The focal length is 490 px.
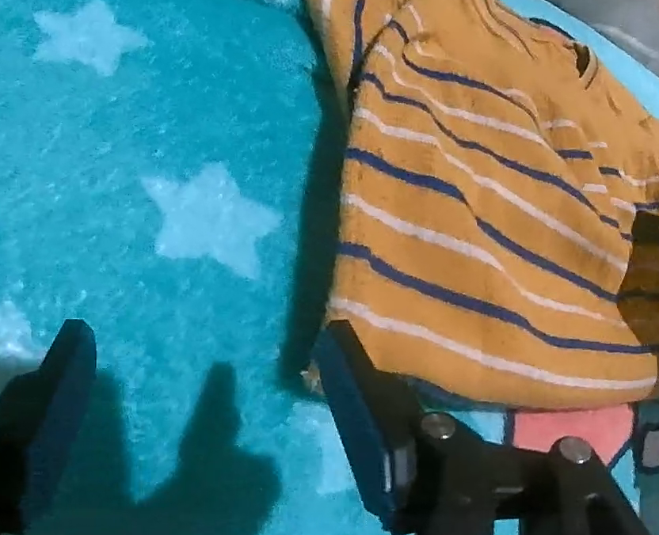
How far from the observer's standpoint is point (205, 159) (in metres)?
0.211

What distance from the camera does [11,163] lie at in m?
0.172

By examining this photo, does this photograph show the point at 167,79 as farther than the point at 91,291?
Yes

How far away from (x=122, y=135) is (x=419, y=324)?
151 millimetres

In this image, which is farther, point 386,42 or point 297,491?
point 386,42

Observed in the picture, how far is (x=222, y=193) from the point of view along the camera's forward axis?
0.687 feet

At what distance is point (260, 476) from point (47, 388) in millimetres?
122

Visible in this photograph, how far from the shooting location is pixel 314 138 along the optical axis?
0.238 metres

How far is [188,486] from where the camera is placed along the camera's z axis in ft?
0.556

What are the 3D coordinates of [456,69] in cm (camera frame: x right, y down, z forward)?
(7.6, -10.7, 25.3)

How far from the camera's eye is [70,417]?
0.086 meters

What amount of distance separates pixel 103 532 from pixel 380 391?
0.130 metres

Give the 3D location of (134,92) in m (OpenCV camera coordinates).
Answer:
(-0.090, -0.083, 0.206)

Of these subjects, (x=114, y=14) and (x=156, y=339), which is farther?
(x=114, y=14)

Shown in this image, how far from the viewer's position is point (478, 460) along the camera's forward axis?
0.077m

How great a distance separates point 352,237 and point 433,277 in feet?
0.130

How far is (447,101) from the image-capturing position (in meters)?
0.242

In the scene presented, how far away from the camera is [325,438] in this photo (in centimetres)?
19.7

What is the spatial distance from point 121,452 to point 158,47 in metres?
0.193

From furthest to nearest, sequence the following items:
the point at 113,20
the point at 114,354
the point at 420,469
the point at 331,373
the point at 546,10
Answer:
1. the point at 546,10
2. the point at 113,20
3. the point at 114,354
4. the point at 331,373
5. the point at 420,469

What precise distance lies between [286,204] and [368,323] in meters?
0.073

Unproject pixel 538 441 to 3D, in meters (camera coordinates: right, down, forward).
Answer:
(0.120, 0.097, 0.242)

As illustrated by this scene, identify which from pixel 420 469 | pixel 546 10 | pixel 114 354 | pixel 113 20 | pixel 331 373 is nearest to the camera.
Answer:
pixel 420 469
